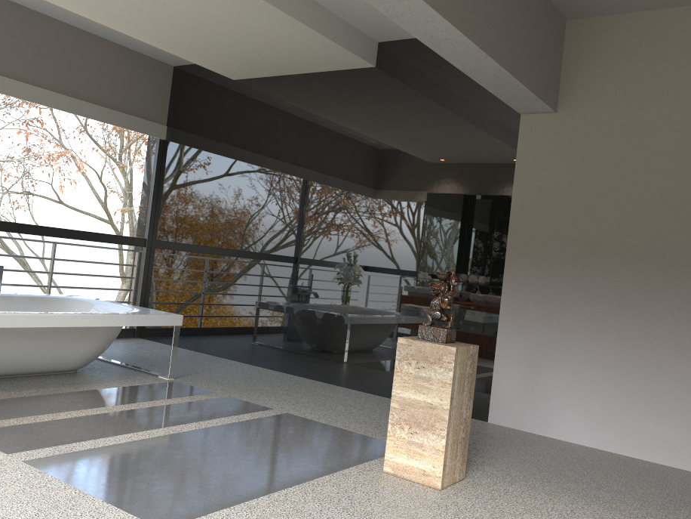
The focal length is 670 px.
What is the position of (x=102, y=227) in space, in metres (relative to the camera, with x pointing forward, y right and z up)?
(8.58, -3.14, 0.42)

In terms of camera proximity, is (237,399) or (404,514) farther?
(237,399)

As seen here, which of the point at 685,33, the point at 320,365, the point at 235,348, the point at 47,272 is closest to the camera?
the point at 685,33

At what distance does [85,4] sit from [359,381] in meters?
3.69

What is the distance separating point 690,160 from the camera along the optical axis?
439 cm

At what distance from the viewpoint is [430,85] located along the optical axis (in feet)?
18.0

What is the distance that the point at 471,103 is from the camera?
5.28m

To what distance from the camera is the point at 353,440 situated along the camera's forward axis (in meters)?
4.04

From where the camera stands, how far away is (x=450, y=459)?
335cm

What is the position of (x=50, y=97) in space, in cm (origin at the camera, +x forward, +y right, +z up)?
(611, -274, 150)

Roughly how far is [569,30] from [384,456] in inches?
130

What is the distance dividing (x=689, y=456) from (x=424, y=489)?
2.04 m

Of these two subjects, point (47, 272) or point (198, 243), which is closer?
point (198, 243)

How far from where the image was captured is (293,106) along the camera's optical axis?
20.6 ft

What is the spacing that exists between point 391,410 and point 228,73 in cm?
427

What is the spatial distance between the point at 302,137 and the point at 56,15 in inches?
98.0

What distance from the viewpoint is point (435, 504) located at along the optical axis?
10.1ft

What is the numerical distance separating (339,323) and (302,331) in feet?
1.37

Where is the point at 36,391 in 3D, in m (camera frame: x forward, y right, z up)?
(4.29, -1.99, -0.85)

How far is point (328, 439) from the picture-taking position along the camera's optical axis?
3988 millimetres

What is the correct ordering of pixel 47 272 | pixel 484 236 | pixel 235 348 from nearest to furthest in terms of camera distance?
pixel 484 236
pixel 235 348
pixel 47 272

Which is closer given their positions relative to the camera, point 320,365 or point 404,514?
point 404,514

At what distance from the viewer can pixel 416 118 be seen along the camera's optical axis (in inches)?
218
